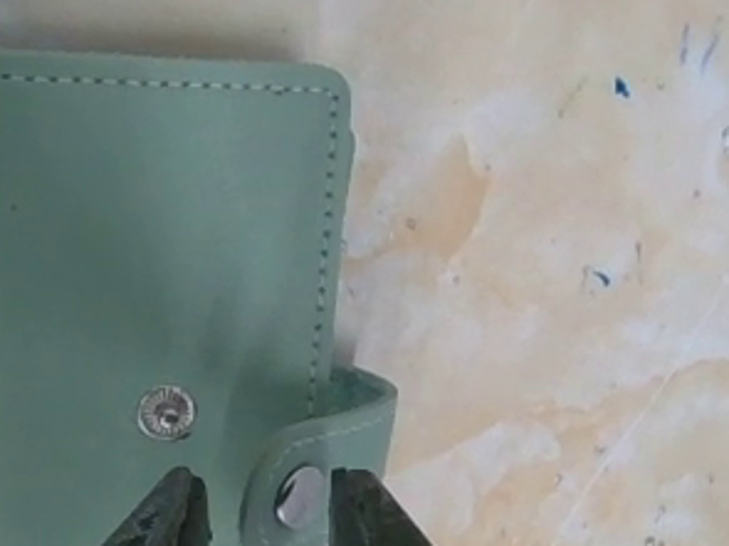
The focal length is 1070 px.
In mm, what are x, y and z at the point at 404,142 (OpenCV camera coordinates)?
(6, -22, 182)

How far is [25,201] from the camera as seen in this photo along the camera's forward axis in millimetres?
149

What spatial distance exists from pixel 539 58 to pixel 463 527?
89 mm

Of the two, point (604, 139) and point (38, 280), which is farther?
point (604, 139)

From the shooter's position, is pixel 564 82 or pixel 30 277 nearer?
pixel 30 277

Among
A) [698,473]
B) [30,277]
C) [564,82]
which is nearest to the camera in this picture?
[30,277]

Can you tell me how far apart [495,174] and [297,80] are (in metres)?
0.047

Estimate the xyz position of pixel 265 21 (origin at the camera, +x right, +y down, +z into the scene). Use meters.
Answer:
(-0.016, -0.039, 0.169)

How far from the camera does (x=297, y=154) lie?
6.24 inches

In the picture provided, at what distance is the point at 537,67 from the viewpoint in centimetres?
18.7

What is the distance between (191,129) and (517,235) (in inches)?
2.66

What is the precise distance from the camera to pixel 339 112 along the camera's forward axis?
0.525 feet

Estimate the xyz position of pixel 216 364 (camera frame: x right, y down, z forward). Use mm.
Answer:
(-23, 14, 161)

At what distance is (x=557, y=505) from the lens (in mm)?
212

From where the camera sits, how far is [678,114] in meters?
0.198

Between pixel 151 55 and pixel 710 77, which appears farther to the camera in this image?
pixel 710 77

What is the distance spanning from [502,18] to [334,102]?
4.0 centimetres

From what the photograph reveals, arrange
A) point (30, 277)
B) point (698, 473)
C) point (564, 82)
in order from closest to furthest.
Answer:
1. point (30, 277)
2. point (564, 82)
3. point (698, 473)

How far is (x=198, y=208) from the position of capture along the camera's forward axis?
0.156 metres

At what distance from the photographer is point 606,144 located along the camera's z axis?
0.195 meters

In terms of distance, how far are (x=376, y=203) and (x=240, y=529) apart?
59 millimetres

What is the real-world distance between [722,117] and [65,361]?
12.6 cm

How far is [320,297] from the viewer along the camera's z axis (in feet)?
0.540
